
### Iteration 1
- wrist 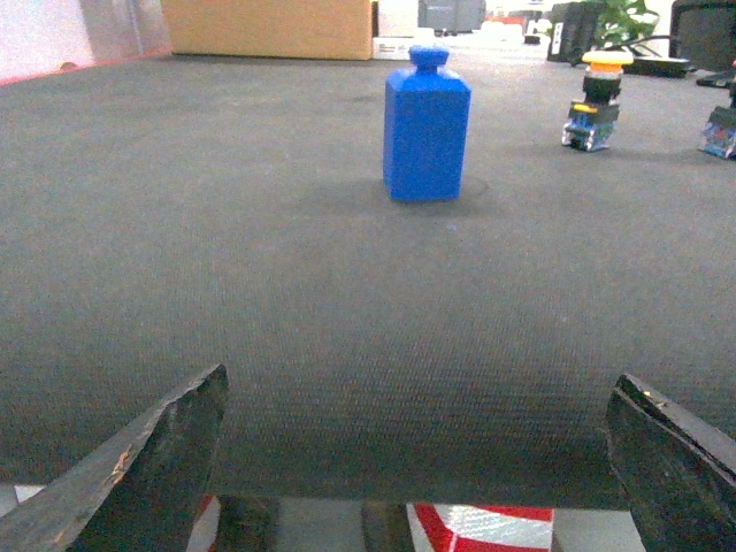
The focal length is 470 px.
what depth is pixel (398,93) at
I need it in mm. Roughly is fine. 270 mm
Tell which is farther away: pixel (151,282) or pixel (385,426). pixel (151,282)
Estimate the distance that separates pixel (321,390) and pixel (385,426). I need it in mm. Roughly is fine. 28 mm
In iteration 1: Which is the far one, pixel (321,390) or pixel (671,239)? pixel (671,239)

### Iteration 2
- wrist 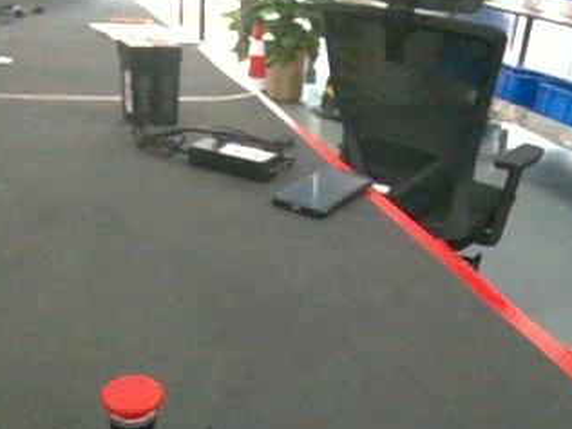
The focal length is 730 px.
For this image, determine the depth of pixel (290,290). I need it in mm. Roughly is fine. 785 mm
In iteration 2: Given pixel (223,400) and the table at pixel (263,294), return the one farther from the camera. the table at pixel (263,294)
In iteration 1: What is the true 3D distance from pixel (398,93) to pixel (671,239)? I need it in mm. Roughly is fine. 178 mm
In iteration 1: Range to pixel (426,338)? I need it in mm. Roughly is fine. 191 mm
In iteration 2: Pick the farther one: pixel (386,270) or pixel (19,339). pixel (386,270)
